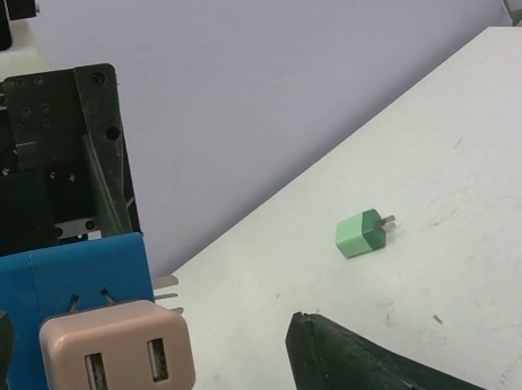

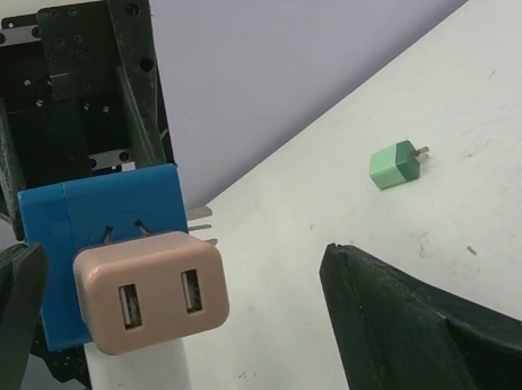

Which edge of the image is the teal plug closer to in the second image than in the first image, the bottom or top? top
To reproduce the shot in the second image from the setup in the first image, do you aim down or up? down
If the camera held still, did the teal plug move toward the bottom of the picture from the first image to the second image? no
